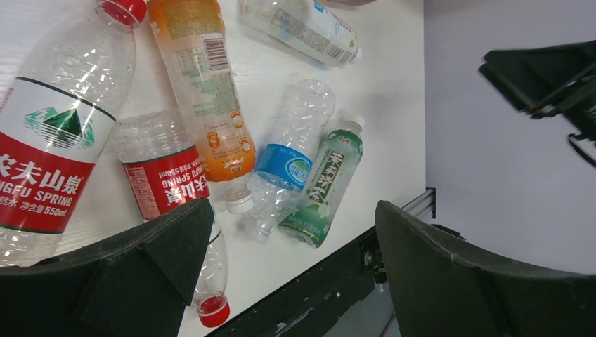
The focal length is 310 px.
Quick one: depth of the red-label bottle near <49, 168>?
A. 19.5 cm B. 13.3 cm C. 28.8 cm D. 9.0 cm
Answer: A.
From the camera's point of view, is point <382, 239> or the orange bottle near <208, 92> farther away?
A. point <382, 239> B. the orange bottle near <208, 92>
Answer: B.
How far away does point <485, 200> sit from the point where this was shot?
A. 189.4 cm B. 124.4 cm C. 81.7 cm
Answer: C.
Looking at this photo, what's the depth of point <55, 226>?
A. 20.6 cm B. 10.2 cm
Answer: A.
Would you say point <482, 82> or point <452, 215> is farther from the camera?
A. point <482, 82> B. point <452, 215>
Answer: B.
From the camera, how far is point <356, 283>?
A. 120.7 cm B. 86.1 cm C. 61.5 cm
Answer: C.
How far off is point <528, 260> from whoever took this picture?
A. 110.7 cm B. 78.7 cm
Answer: B.
